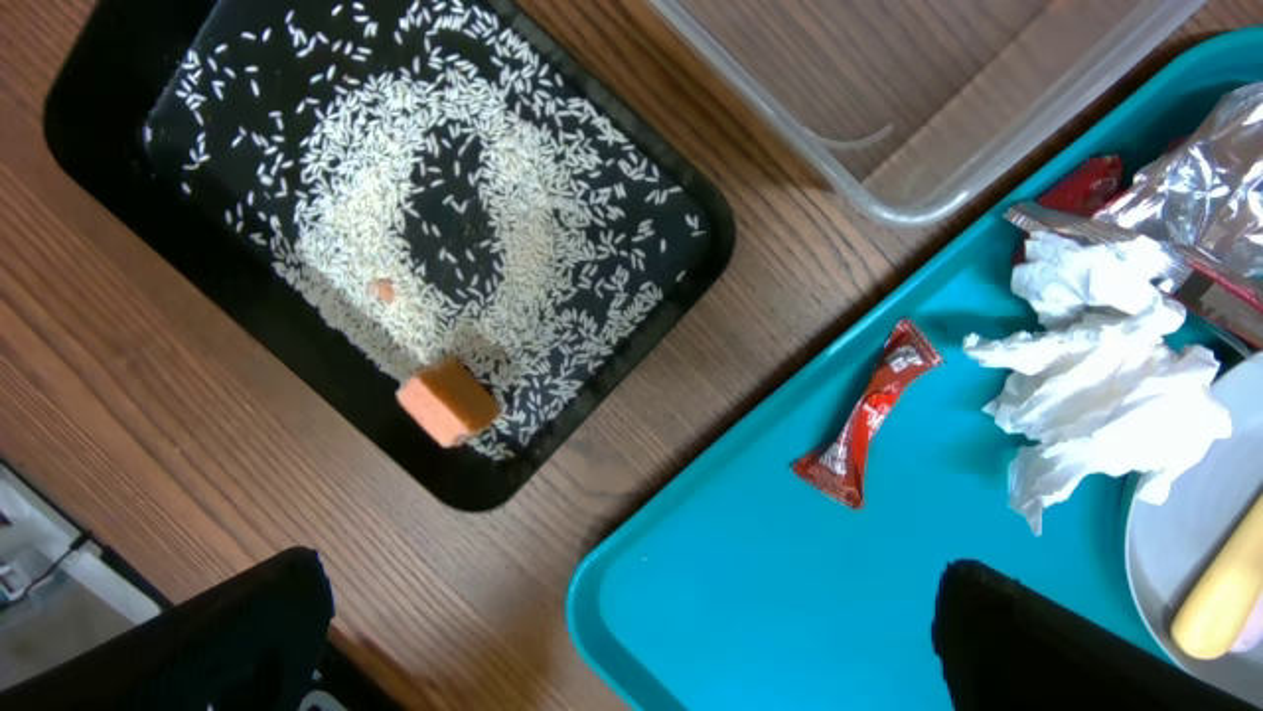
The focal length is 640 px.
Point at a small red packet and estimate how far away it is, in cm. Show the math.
Location: (831, 471)
Edge pixels: (823, 491), (930, 344)
Apparent size = √((930 - 823)² + (491 - 344)²) = 182 px
Actual size ≈ 8.1 cm
Distance = focal length · actual size / apparent size = 640 · 8.1 / 182 = 28.5 cm
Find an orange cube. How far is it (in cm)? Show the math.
Location: (445, 397)
Edge pixels: (419, 373), (476, 430)
Apparent size = √((476 - 419)² + (430 - 373)²) = 81 px
Actual size ≈ 3.6 cm
Distance = focal length · actual size / apparent size = 640 · 3.6 / 81 = 28.4 cm
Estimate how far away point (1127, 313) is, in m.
0.237
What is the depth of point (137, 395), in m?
0.352
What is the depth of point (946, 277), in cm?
28.1
